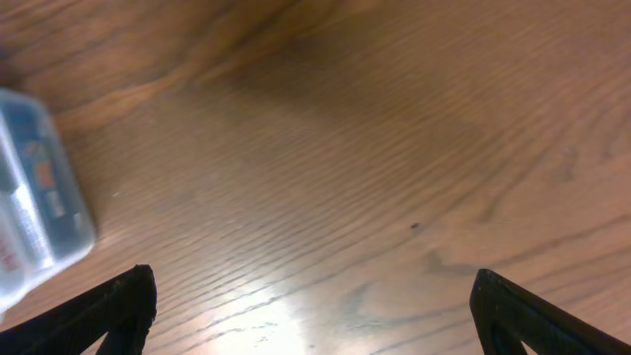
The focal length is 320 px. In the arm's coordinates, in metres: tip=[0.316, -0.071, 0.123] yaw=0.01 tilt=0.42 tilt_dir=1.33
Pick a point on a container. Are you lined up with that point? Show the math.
Container: at (46, 227)
Spot straight below the gripper: (293, 220)
Error right in the image ≈ -0.142 m
Error up in the image ≈ 0.003 m
Image right, in the arm's axes = (cos(yaw), sin(yaw)) = (cos(0.01), sin(0.01)) = (1.000, 0.010)
Image up, in the arm's axes = (-sin(yaw), cos(yaw)) = (-0.010, 1.000)
Move = error right × image right + error up × image up = -0.142 × (1.000, 0.010) + 0.003 × (-0.010, 1.000) = (-0.142, 0.002) m
New position = tip + move = (0.316, -0.071) + (-0.142, 0.002) = (0.174, -0.069) m
Distance to move = √((-0.142)² + 0.002²) = 0.142 m
Lined up (within 0.02 m)? 0.142 ≥ 0.02, so no
